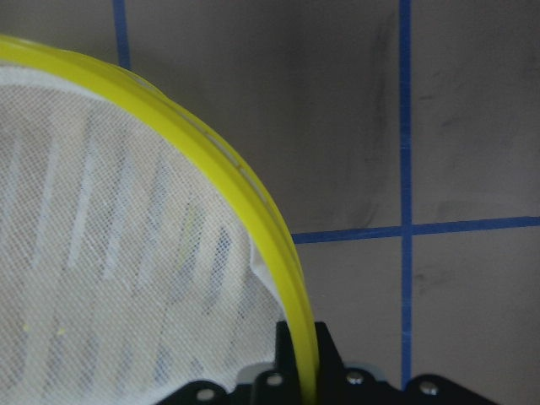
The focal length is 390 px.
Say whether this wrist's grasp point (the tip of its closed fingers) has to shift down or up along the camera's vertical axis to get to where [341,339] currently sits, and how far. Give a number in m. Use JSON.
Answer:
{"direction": "down", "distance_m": 0.076}

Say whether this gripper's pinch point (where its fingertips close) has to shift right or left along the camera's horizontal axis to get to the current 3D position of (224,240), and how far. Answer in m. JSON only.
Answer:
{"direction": "left", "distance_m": 0.031}

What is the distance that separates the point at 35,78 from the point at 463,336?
406mm

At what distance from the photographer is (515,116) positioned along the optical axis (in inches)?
13.69

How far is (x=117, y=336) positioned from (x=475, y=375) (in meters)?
0.37

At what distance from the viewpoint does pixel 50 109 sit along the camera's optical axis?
0.15 m

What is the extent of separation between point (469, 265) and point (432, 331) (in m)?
0.07

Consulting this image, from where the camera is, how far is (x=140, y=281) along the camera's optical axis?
161mm

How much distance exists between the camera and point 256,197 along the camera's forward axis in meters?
0.12

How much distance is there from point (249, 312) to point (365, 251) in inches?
9.07

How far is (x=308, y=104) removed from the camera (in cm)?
34.2

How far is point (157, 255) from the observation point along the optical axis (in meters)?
0.16

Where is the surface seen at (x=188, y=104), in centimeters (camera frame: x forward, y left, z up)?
(34.0, 7.6, 8.4)

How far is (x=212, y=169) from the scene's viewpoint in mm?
118

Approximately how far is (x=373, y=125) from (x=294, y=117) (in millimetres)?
70

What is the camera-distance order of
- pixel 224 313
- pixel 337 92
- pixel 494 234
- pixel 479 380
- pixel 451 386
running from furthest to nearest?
pixel 479 380 → pixel 494 234 → pixel 337 92 → pixel 224 313 → pixel 451 386

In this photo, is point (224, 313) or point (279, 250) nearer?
point (279, 250)

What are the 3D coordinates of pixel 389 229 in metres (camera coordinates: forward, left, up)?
(0.363, -0.106, -0.027)

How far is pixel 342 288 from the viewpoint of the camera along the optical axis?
1.219 feet

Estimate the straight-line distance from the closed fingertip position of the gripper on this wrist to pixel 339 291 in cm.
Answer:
22.0

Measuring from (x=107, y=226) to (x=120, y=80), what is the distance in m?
0.07

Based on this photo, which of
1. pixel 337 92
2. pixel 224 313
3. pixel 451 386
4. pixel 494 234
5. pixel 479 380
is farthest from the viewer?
pixel 479 380

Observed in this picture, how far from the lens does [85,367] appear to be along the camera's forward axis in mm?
165

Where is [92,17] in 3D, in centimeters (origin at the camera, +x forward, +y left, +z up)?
(32.7, 15.4, 15.4)

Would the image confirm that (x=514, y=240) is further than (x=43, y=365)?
Yes

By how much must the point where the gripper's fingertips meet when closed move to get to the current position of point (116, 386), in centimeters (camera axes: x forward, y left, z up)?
(0.5, 7.8, -1.9)
